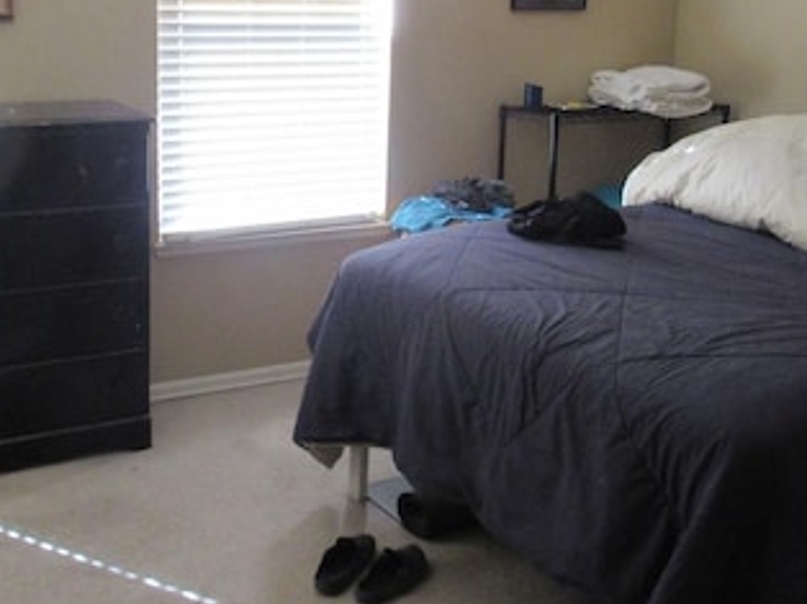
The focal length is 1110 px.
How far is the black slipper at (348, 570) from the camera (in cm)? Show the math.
Opposite edges: (363, 533), (322, 597)
Actual size across the line of sight ≈ 18.4 cm
Apparent size = √((363 − 322)² + (597 − 533)²) = 76 px
Depth = focal length × actual size / apparent size = 1110 × 18.4 / 76 = 268.7 cm
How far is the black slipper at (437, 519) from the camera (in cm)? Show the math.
Opposite edges: (395, 509), (477, 531)
Actual size across the line of sight ≈ 22.4 cm
Apparent size = √((477 − 395)² + (531 − 509)²) = 85 px
Depth = focal length × actual size / apparent size = 1110 × 22.4 / 85 = 292.5 cm
